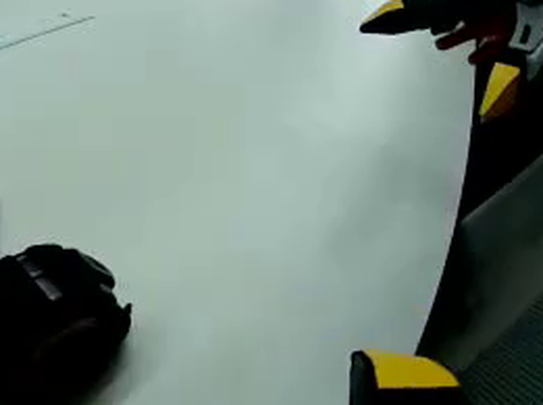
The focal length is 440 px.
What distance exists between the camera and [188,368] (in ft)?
0.797

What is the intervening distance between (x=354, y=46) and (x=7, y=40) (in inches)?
22.08

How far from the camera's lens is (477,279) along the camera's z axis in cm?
42.2

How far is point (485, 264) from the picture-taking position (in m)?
0.418

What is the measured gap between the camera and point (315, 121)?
1.607 ft

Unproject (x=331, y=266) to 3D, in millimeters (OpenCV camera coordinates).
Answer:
(48, 49, 334)

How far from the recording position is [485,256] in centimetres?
41.8

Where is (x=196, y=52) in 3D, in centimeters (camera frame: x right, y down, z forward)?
(-9.5, -20.1, 56.4)

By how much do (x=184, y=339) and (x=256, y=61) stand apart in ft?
1.410

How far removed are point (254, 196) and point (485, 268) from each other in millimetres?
259

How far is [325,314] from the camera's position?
29.9 centimetres

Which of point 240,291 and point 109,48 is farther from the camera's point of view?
point 109,48

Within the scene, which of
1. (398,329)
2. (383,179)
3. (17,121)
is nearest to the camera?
(398,329)

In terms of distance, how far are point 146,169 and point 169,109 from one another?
10.7cm

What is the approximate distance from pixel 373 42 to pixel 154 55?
43.6 cm

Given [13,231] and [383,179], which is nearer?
[13,231]

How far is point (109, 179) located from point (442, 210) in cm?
31.8

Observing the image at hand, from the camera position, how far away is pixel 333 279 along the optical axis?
1.065 feet

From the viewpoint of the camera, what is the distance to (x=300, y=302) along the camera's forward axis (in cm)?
30.1

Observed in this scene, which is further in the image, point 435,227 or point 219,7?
point 219,7

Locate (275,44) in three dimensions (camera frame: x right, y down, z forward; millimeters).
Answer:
(15, -238, 648)

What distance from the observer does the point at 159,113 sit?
430mm

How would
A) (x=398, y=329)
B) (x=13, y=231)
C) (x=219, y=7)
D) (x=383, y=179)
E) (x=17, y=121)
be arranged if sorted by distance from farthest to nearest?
(x=219, y=7) > (x=383, y=179) > (x=17, y=121) > (x=398, y=329) > (x=13, y=231)
